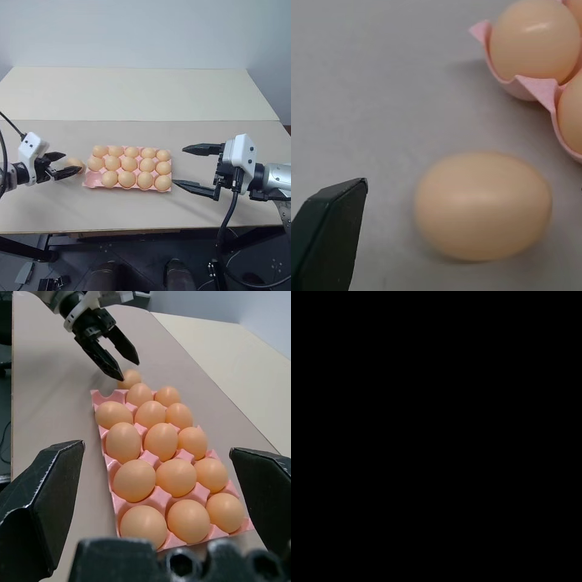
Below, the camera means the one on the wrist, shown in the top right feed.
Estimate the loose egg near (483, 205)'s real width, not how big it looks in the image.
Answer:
4.5 centimeters
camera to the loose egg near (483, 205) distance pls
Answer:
9.9 centimeters
